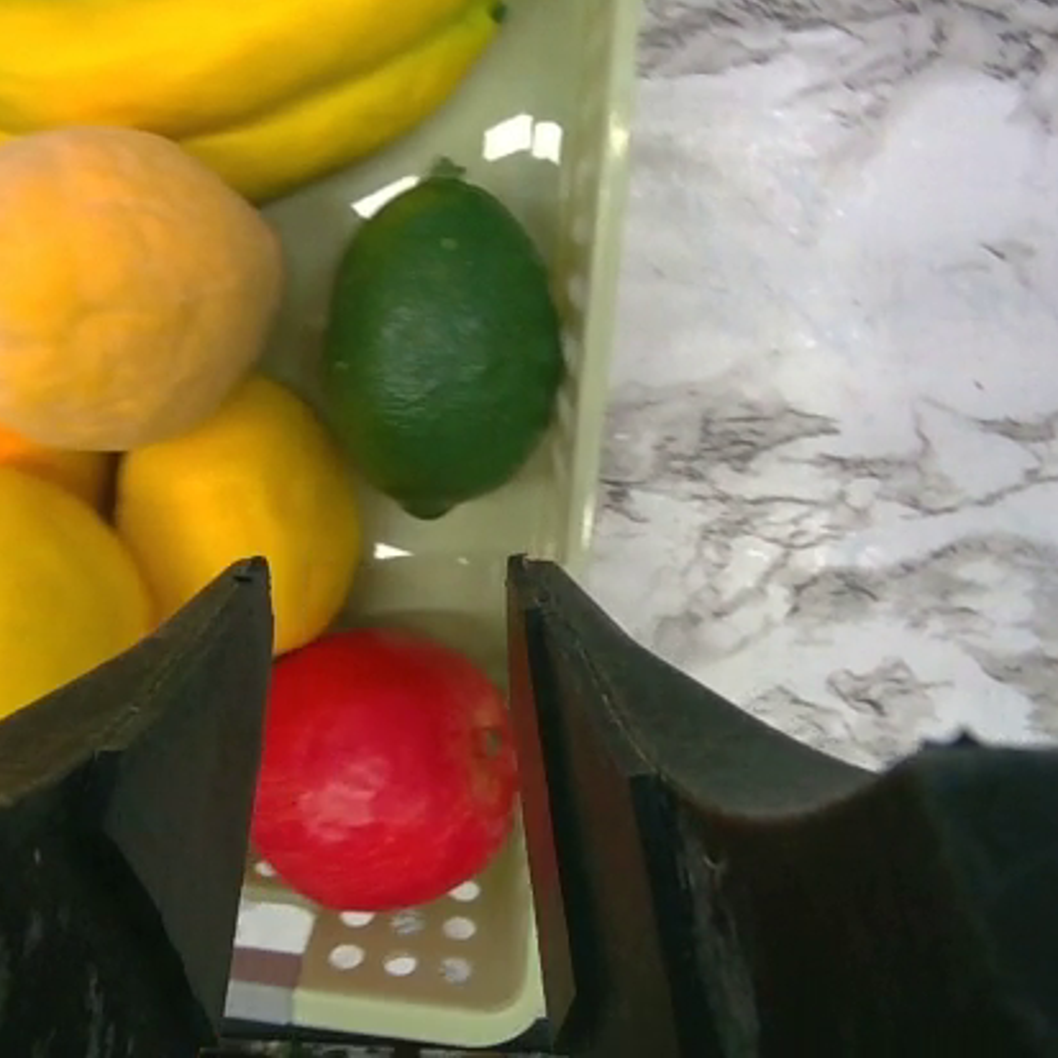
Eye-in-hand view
Any idea how wide the dark green fruit is?
66 millimetres

Measure the straight-line distance from the dark green fruit near (x=444, y=326) to the red apple near (x=388, y=762).
108 millimetres

Find the depth of the red apple.
250 millimetres

